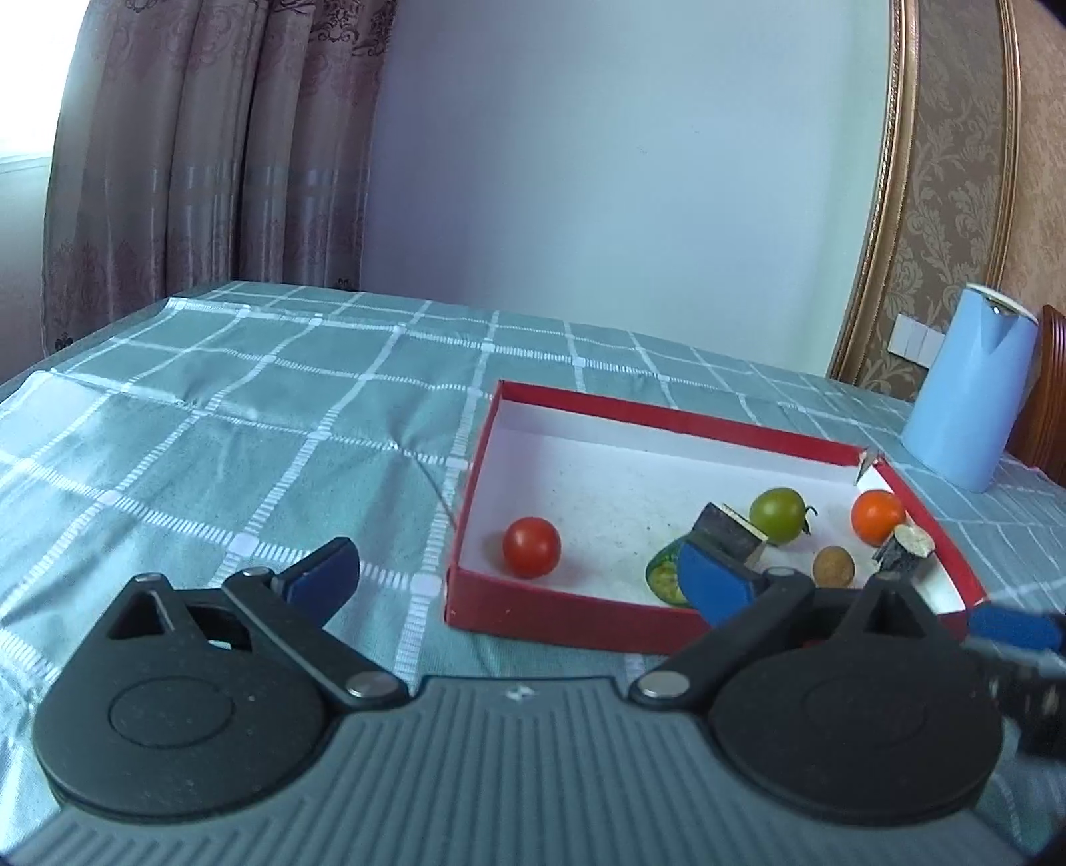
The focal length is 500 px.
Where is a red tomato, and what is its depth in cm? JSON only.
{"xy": [532, 547], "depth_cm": 21.1}
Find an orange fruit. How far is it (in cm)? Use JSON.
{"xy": [878, 515], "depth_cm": 26.7}
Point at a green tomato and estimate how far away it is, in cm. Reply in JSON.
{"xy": [777, 515], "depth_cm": 25.6}
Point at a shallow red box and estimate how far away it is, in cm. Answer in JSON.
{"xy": [533, 610], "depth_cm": 17.4}
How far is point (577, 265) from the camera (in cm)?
112.1
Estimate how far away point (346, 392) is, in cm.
35.2
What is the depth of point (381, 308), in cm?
56.9
